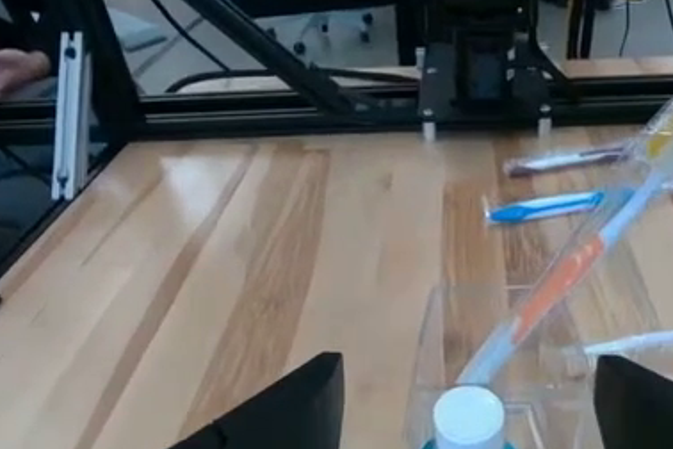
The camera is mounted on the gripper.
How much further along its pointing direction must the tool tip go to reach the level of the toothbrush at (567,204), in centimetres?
About 32.7 cm along the axis.
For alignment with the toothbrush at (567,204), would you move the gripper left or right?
Right for the toothbrush at (567,204).
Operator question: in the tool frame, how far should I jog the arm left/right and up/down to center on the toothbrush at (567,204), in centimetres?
The gripper should go 10.2 cm right and 4.4 cm down.
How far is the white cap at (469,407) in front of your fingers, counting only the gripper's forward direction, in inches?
That'd be 2.3 in.
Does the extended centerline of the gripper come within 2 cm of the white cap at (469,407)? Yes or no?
no
